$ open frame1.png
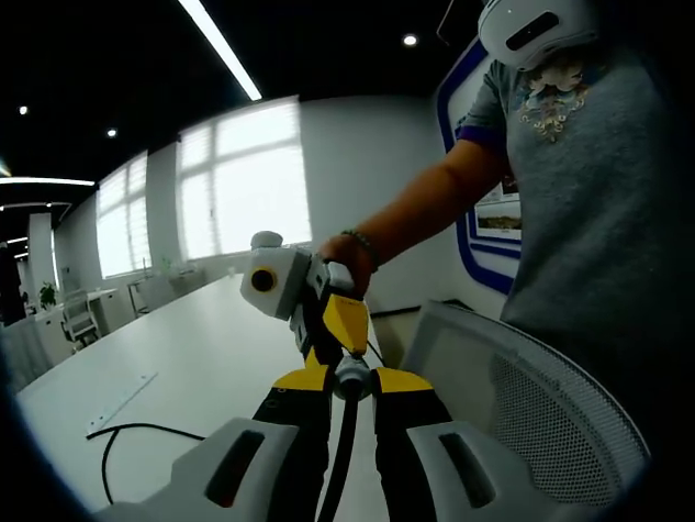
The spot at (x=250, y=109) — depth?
That's 233 centimeters.
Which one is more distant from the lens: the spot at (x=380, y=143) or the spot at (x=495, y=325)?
That's the spot at (x=380, y=143).
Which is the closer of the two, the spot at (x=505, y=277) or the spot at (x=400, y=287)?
The spot at (x=505, y=277) is nearer.
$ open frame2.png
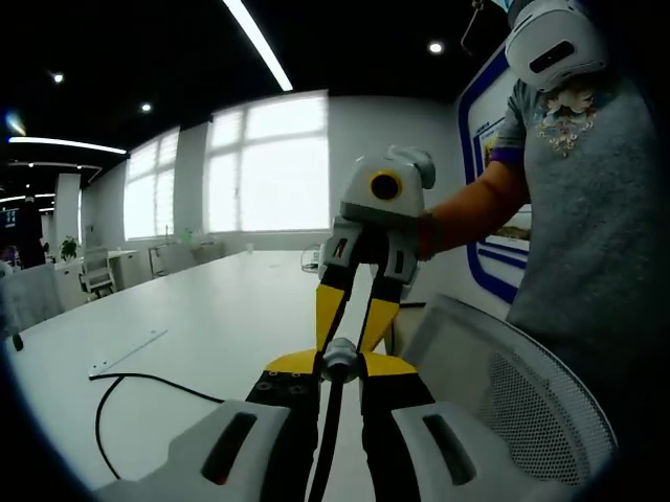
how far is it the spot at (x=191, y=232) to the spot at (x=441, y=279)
About 352 centimeters, straight-line.
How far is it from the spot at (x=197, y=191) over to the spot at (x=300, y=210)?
Somewhere around 172 centimeters.
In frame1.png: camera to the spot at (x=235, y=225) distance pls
Around 259 centimeters.
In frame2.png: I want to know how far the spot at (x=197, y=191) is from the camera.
About 276 centimeters from the camera.
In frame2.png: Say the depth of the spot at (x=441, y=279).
Roughly 246 centimeters from the viewpoint.
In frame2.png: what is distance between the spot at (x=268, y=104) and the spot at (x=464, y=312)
Best guess: 333 centimeters.
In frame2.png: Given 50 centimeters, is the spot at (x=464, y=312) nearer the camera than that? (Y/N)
Y
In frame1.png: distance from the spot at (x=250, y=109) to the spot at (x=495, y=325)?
Close to 324 centimeters.
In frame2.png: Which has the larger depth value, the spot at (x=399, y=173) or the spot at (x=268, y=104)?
The spot at (x=268, y=104), I'd say.
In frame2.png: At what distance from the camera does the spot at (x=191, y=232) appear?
279 centimeters.
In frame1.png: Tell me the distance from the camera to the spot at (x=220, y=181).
I'd estimate 252 centimeters.
